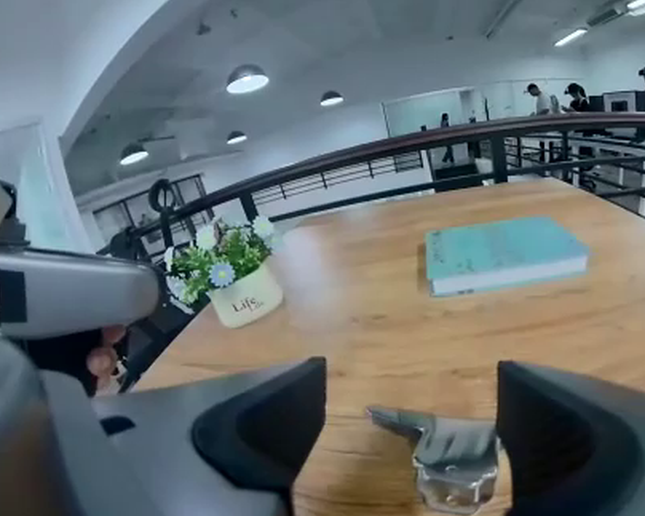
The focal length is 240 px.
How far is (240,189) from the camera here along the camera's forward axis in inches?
49.78

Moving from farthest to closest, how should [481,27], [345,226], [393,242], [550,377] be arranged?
[481,27] > [345,226] > [393,242] > [550,377]

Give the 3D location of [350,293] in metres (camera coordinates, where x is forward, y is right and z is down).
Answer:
(0.411, 0.046, 0.060)

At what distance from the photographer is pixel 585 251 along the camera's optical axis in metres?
0.203

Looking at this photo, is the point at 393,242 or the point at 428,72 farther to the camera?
the point at 428,72

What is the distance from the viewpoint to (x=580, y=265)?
0.208 m

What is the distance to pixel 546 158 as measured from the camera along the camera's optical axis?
212.1 cm

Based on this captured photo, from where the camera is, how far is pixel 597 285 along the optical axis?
181 millimetres

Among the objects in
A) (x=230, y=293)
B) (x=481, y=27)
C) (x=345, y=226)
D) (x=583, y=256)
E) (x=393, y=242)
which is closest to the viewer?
(x=583, y=256)

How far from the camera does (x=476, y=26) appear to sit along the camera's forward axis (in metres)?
3.083

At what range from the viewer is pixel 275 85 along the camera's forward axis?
4864 millimetres

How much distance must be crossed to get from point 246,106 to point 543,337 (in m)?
6.628

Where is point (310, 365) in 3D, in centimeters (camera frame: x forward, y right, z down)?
(9.1, -0.6, 4.1)

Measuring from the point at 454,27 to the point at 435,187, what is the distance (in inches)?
216.20

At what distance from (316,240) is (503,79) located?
635.3 cm

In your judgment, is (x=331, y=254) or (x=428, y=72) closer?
(x=331, y=254)

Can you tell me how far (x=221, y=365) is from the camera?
1.181ft

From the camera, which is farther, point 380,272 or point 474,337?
point 380,272

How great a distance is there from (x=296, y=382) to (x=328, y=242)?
1.999ft

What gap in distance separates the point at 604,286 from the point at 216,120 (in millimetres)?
6935

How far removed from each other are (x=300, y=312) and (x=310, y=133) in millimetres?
5982

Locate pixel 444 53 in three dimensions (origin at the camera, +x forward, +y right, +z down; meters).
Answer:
(3.765, 2.329, -4.563)

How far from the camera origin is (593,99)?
1.179 meters
